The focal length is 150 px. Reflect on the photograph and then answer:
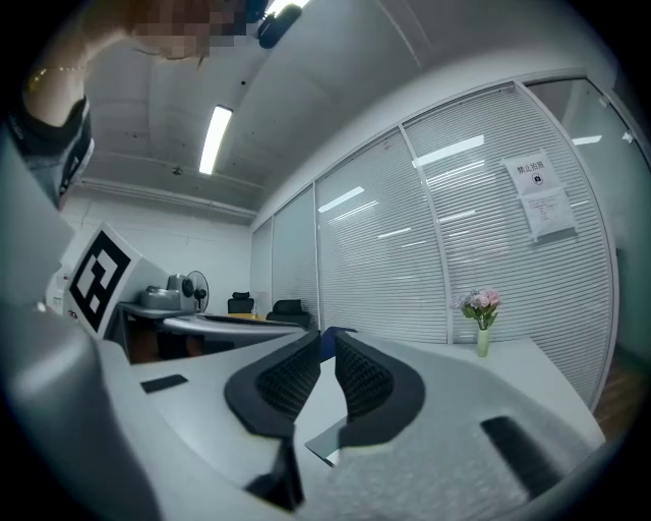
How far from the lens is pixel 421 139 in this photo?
879mm

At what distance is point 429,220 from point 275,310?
164.8 cm

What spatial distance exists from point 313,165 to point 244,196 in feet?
7.465

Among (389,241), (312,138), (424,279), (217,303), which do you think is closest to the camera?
(424,279)

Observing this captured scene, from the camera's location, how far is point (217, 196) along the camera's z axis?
110.46 inches

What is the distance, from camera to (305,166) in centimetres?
193.2

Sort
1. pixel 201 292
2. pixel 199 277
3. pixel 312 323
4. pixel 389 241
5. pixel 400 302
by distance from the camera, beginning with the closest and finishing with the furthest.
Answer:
pixel 400 302 < pixel 389 241 < pixel 312 323 < pixel 201 292 < pixel 199 277

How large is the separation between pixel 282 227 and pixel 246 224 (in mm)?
1698

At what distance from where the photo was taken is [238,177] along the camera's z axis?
3107 millimetres

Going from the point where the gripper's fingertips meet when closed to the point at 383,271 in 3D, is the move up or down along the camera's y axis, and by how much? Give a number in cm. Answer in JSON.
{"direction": "down", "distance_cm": 4.5}

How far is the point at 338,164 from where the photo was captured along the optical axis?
1470 mm

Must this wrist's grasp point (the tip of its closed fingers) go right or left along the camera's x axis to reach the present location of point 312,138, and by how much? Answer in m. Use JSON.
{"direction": "left", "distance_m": 0.210}

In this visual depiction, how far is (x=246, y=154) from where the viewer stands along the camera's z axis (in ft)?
8.195

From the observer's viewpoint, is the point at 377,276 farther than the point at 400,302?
Yes

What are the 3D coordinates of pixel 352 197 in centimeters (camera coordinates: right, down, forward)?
(22.3, -53.5, 132.0)

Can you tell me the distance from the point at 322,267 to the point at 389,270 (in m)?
0.672

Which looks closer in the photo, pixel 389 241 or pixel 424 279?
pixel 424 279

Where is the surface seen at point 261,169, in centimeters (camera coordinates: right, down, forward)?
(-145.4, -194.9, 298.2)

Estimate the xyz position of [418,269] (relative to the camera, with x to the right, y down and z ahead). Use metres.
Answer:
(0.568, 0.074, 0.878)

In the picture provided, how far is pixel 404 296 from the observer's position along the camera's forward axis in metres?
0.924

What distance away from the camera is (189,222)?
100.62 inches

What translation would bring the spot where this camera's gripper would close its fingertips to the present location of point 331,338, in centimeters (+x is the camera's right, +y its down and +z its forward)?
(3.4, 57.8, 100.8)

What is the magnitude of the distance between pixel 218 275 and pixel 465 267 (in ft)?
11.951

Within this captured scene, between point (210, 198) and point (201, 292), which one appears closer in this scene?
point (201, 292)

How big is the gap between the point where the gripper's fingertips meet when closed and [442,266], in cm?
94.4

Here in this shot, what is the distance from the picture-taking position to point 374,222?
1.139 m

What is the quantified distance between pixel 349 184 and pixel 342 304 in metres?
1.096
